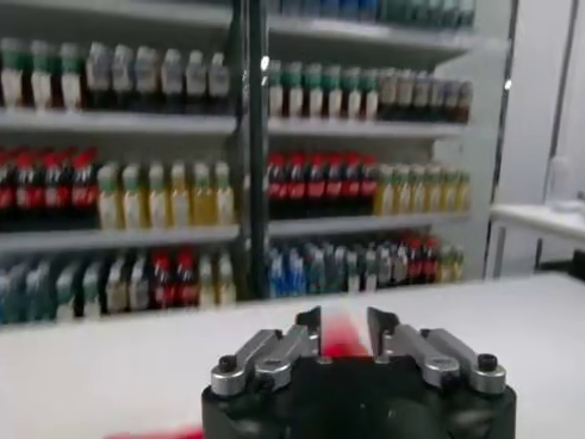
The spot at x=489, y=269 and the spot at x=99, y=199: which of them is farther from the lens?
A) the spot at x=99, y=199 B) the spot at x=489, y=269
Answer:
B) the spot at x=489, y=269
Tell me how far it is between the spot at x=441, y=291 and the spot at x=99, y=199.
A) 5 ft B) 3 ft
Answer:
B) 3 ft
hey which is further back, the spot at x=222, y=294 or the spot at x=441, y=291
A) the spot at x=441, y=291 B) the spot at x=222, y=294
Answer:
B) the spot at x=222, y=294
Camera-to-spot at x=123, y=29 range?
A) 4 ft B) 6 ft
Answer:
A) 4 ft
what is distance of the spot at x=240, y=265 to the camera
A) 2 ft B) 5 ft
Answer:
B) 5 ft
